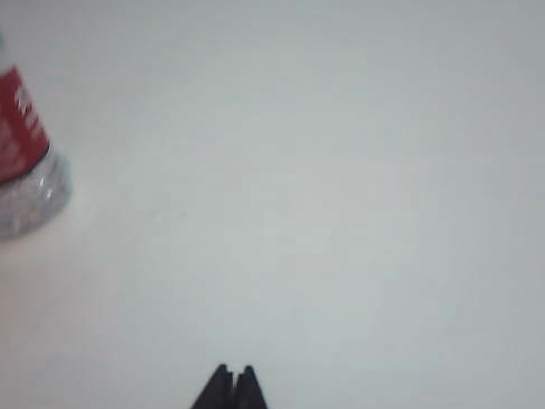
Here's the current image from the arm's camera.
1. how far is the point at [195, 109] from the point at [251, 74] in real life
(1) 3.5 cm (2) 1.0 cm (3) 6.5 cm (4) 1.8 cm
(3) 6.5 cm
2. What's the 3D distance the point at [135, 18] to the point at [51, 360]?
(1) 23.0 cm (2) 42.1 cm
(2) 42.1 cm
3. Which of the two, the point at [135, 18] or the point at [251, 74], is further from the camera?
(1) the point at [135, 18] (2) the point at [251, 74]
(1) the point at [135, 18]
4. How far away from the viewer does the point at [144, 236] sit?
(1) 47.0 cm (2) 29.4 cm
(2) 29.4 cm
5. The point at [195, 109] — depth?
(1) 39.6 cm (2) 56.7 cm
(1) 39.6 cm
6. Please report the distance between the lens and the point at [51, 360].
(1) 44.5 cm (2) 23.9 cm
(2) 23.9 cm
